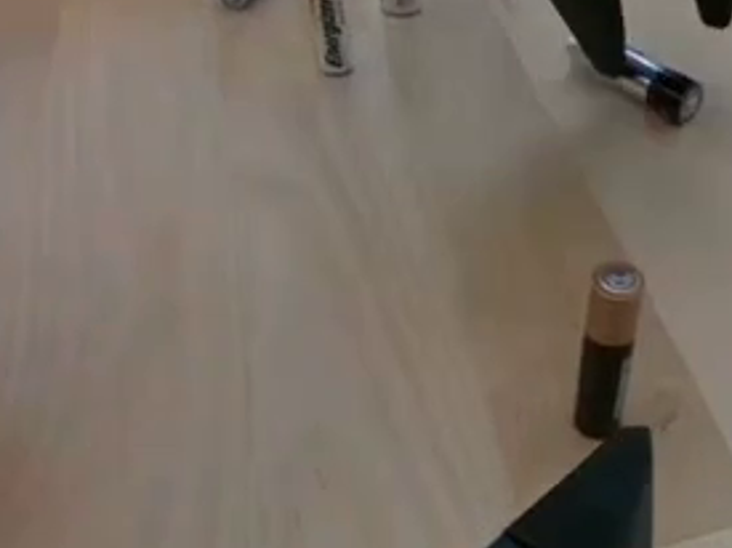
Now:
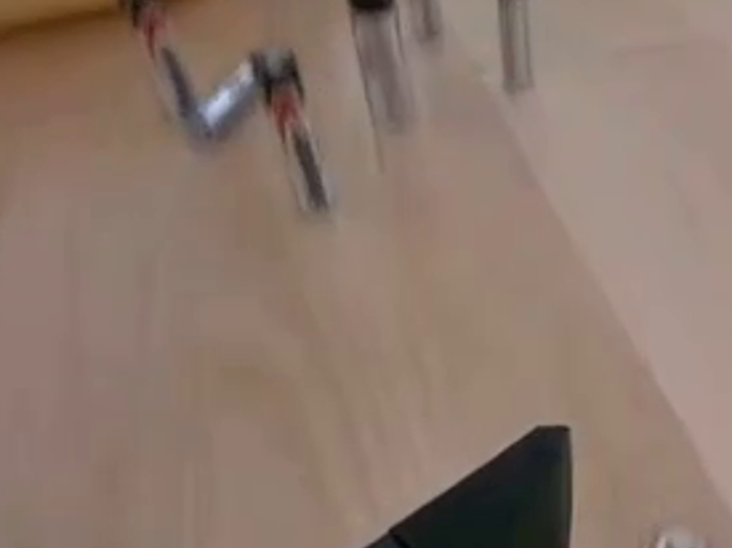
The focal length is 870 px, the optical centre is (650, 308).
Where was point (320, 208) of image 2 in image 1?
[339, 70]
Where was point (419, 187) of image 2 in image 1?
[422, 63]
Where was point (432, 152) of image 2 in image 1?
[434, 37]
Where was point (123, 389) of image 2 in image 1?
[173, 188]
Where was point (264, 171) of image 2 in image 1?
[287, 36]
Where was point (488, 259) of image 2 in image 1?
[479, 124]
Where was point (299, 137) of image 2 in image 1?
[327, 3]
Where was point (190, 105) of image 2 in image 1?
out of view
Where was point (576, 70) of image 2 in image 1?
out of view
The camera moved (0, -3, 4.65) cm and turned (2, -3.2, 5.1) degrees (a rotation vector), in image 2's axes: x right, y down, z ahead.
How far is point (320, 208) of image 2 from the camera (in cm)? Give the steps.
Match in image 1: (339, 70)
Lens distortion: small
Corrected for the turn = (339, 70) rotated by (-2, 3.2, -5.1) degrees = (377, 132)
Parallax in y = 132 - 208 = -76 px
Pixels from centre = 132 - 308 = -176 px
Depth = (focal length * move down - pixels from centre * move ahead) / parallax = (870 * (-3) - (-176) * 4.65) / (-76) = (-2610 - (-818.4)) / (-76) = -1791.6 / (-76) = 23.6 cm
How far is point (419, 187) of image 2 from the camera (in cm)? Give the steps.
Match in image 1: (422, 63)
Lens distortion: small
Corrected for the turn = (422, 63) rotated by (-2, 3.2, -5.1) degrees = (456, 117)
Parallax in y = 117 - 187 = -70 px
Pixels from centre = 117 - 308 = -191 px
Depth = (focal length * move down - pixels from centre * move ahead) / parallax = (870 * (-3) - (-191) * 4.65) / (-70) = (-2610 - (-888.15)) / (-70) = -1721.85 / (-70) = 24.6 cm
